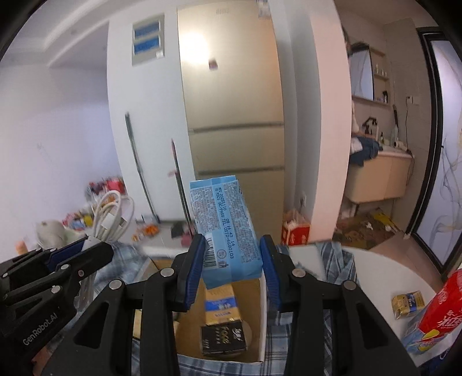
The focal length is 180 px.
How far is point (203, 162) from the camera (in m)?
0.982
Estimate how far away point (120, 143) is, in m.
1.436
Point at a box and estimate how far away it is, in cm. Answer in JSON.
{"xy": [261, 318], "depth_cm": 23.1}
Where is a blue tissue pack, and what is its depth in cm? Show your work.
Location: (224, 223)
Edge pixels: (202, 234), (253, 226)
Apparent span = √((253 - 202)² + (234 - 226)²) = 52 px
Actual span ≈ 3.4 cm
Depth = focal length × actual span / apparent span = 180 × 3.4 / 52 = 11.8 cm
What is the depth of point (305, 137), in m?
1.192
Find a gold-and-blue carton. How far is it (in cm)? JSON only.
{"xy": [221, 304], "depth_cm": 25.3}
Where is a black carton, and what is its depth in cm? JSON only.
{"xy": [224, 337], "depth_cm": 19.0}
